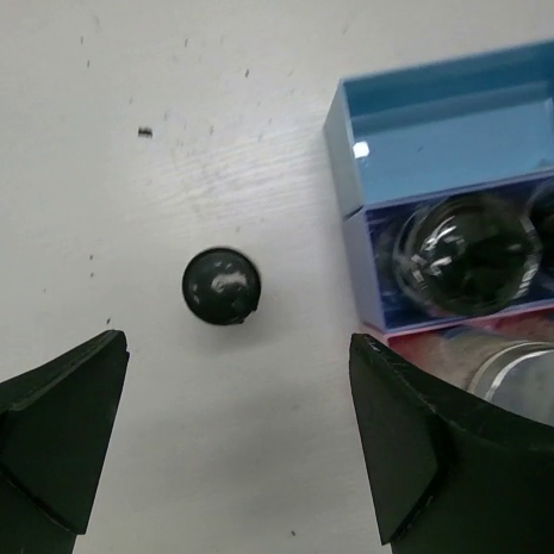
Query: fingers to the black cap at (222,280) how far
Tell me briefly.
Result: The black cap at (222,280) is located 9.3 centimeters from the end effector's fingertips.
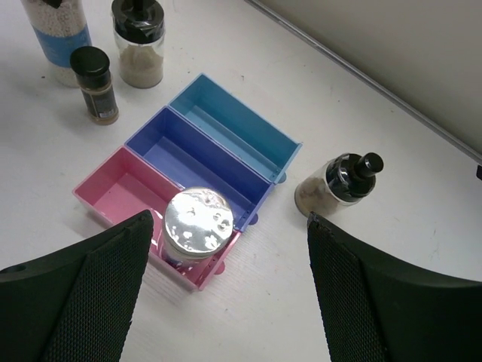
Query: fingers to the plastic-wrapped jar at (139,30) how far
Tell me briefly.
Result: The plastic-wrapped jar at (139,30) is located 31.1 centimeters from the end effector's fingertips.
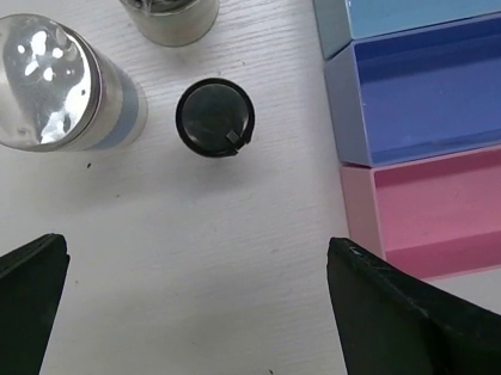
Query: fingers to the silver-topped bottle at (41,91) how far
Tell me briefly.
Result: The silver-topped bottle at (41,91) is located 10.0 centimeters from the end effector's fingertips.
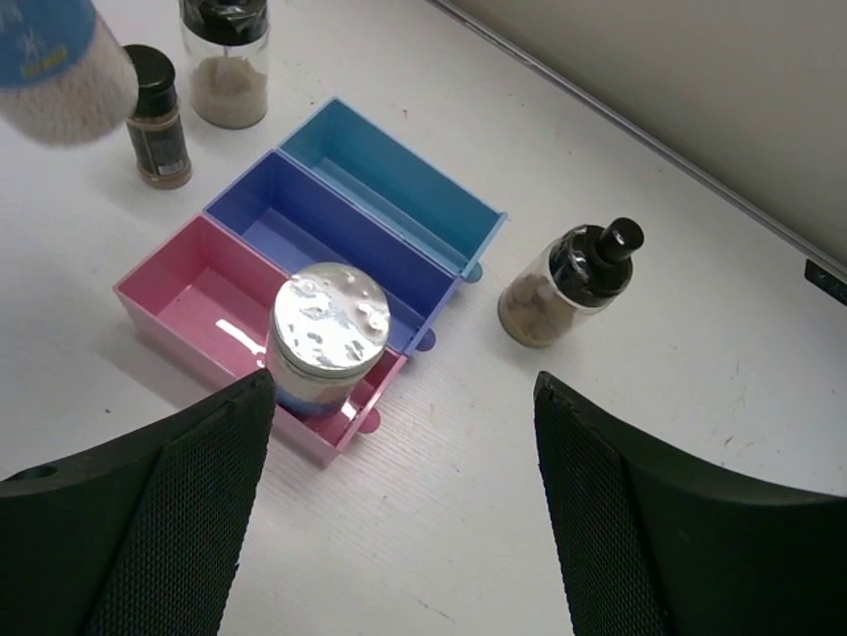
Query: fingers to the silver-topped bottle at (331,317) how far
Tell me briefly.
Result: The silver-topped bottle at (331,317) is located 10.7 centimeters from the end effector's fingertips.
